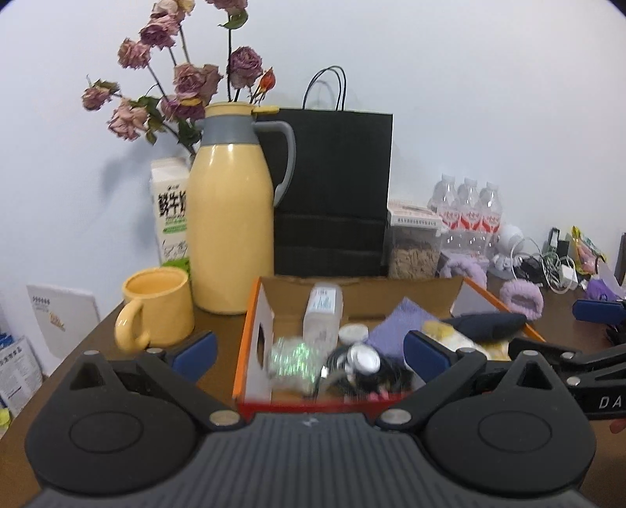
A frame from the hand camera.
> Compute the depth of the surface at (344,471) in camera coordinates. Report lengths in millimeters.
43 mm.
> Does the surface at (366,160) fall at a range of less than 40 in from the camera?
Yes.
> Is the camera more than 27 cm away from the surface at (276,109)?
Yes.
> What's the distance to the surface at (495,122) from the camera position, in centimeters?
55.2 cm.
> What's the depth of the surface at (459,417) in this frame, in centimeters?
5.4 cm.
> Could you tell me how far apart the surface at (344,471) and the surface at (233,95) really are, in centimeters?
53.7 cm.
